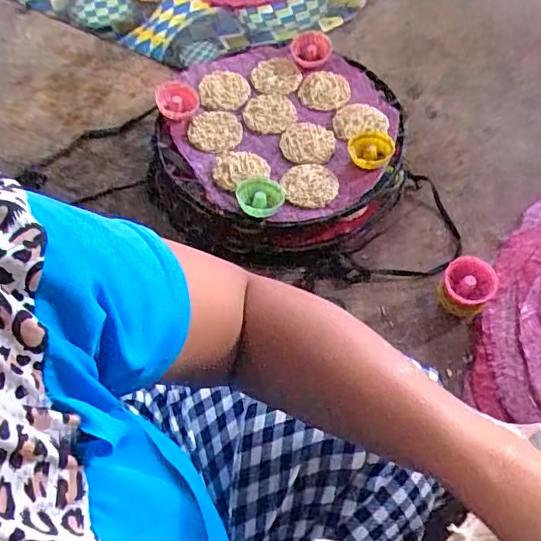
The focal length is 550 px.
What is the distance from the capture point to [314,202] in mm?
741

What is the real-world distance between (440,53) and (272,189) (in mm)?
449

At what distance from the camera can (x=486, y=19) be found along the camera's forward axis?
3.375ft

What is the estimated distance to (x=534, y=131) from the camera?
2.913 ft

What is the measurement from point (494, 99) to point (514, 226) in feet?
0.810

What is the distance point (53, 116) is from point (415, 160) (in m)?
0.583

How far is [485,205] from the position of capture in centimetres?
82.2

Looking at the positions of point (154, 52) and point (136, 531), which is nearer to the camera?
point (136, 531)

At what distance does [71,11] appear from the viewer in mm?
1006

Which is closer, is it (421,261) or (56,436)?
(56,436)

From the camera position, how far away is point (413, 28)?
1002 mm

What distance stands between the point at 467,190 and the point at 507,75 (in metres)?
0.252

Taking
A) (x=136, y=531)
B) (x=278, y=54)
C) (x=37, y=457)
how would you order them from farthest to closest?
(x=278, y=54) → (x=136, y=531) → (x=37, y=457)

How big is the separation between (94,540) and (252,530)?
0.248 metres

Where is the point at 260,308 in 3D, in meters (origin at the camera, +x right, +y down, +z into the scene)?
(-0.006, 0.024, 0.350)

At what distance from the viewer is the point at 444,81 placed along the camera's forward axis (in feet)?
3.099

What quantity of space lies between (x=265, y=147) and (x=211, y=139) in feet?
0.258

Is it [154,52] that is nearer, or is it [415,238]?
[415,238]

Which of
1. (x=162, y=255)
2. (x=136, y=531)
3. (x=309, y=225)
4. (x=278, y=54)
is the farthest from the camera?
(x=278, y=54)

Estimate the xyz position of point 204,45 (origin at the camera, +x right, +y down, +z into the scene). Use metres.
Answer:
(-0.113, -0.385, 0.947)

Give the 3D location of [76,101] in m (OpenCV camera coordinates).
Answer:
(-0.314, -0.272, 0.894)

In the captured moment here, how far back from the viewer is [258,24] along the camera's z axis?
994 millimetres

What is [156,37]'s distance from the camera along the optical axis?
93.5 centimetres
